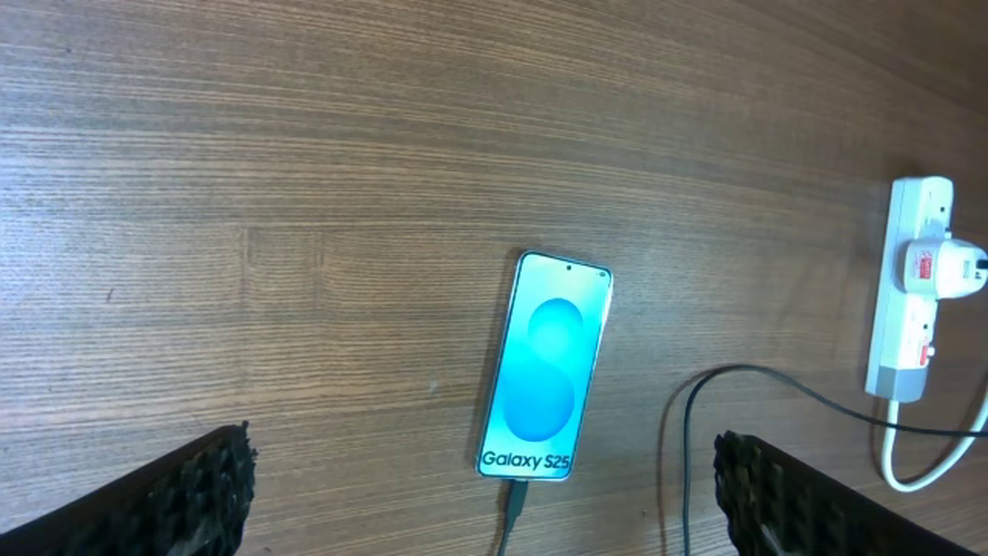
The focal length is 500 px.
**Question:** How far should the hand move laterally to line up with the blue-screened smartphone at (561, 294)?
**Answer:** 4.3 cm to the right

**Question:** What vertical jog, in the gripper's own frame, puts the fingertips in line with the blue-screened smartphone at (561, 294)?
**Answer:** 7.9 cm down

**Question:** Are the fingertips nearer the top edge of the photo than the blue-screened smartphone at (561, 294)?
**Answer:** no

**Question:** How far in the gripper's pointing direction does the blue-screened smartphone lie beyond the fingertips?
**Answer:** 21.6 cm

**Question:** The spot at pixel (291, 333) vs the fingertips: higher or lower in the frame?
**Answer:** higher

